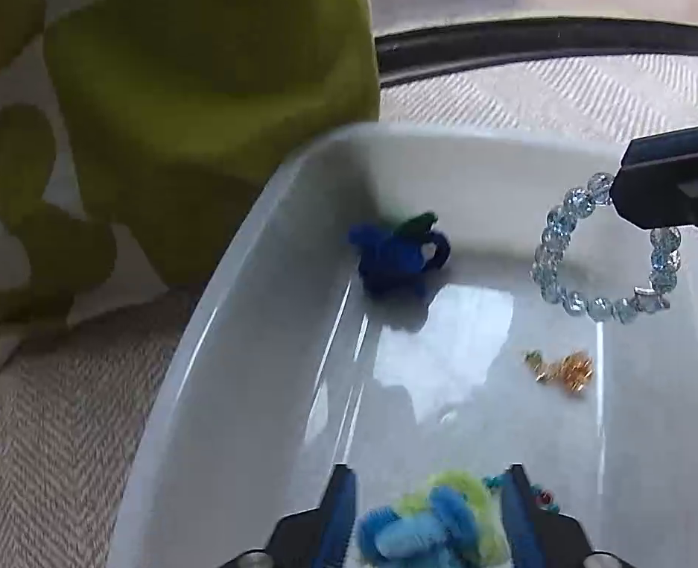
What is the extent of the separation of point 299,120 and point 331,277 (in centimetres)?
9.2

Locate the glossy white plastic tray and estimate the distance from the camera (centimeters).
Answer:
[249,355], 20.0 centimeters

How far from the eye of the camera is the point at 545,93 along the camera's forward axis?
388 millimetres

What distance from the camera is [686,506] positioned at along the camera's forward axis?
0.11 metres

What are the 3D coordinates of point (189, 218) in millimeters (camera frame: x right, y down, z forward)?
(-91, -40, 250)

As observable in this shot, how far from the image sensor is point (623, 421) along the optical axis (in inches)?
6.94

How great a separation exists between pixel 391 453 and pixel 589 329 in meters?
0.12

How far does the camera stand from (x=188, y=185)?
0.23 meters

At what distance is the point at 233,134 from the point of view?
0.765ft

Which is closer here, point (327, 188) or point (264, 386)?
point (264, 386)

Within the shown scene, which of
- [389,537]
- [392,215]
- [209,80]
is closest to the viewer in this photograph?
[389,537]

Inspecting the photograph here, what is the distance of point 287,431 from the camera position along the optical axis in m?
0.21

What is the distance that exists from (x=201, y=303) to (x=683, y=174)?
0.592ft

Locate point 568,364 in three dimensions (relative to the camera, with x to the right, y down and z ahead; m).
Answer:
(0.110, 0.038, 0.209)

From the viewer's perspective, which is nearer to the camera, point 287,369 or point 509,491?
point 509,491

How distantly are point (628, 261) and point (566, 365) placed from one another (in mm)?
66

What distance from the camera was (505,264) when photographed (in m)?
0.26

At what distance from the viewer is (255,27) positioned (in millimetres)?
232
